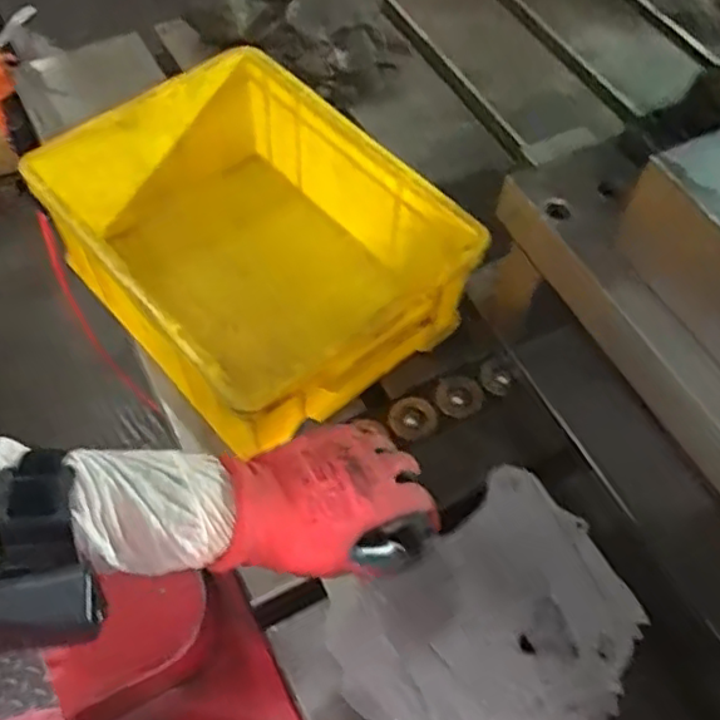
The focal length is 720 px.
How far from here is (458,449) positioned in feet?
2.12

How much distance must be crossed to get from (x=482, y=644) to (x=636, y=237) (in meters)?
0.29

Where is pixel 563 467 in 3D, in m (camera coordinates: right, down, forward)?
(0.184, 0.098, 0.659)

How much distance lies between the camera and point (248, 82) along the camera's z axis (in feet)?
2.46

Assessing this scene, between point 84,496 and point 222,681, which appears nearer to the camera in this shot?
point 84,496

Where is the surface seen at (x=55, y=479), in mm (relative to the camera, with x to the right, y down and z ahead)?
(-151, 60, 350)

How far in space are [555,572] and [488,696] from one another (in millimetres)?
86

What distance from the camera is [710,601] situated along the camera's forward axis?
0.59 metres

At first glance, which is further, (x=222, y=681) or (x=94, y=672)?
(x=222, y=681)

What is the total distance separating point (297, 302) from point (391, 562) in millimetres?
383

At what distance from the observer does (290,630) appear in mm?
555

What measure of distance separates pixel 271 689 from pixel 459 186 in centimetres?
55.2

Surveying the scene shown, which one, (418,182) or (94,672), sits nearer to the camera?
(94,672)

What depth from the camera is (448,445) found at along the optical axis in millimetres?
647

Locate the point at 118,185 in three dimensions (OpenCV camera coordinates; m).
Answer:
(-0.250, -0.179, 0.749)

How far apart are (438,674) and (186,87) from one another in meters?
0.59

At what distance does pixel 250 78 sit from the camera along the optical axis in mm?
747

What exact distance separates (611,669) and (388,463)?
18.4 centimetres

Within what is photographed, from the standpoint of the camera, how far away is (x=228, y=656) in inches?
21.45

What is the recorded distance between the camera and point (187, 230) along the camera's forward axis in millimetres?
775

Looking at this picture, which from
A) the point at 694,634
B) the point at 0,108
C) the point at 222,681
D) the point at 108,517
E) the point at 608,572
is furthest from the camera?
the point at 0,108

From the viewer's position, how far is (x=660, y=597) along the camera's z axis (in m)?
0.62

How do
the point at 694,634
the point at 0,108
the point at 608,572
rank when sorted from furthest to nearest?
the point at 0,108 → the point at 694,634 → the point at 608,572
